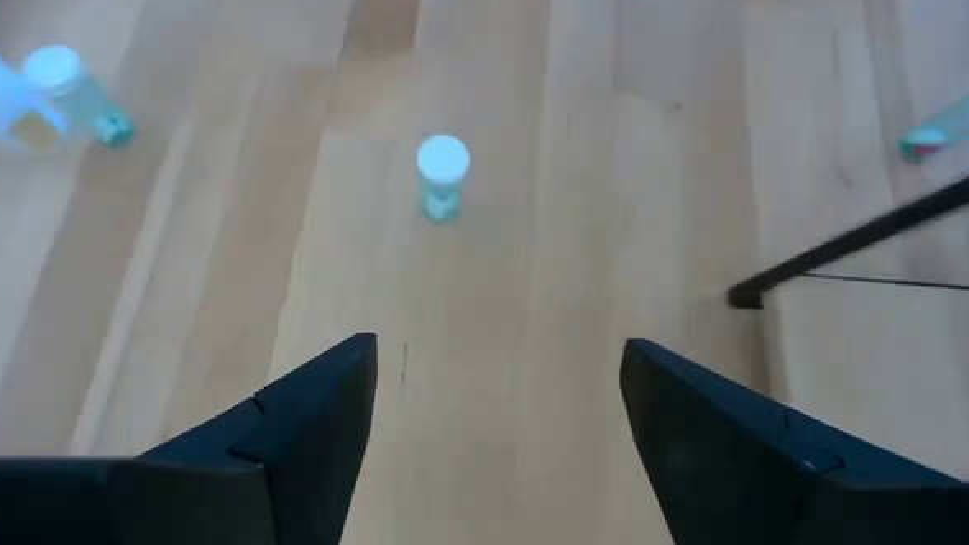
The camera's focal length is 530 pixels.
Viewed from the camera, which direction does the bottle at 51,66 move if it trades places with the round white cap at 442,156: left or right?
1. left
2. right
Answer:
2. right
If you packed items into a bag while scanning the picture left to right, would the bottle at 51,66 go in after the round white cap at 442,156?
1. no
2. yes
Answer:
1. no
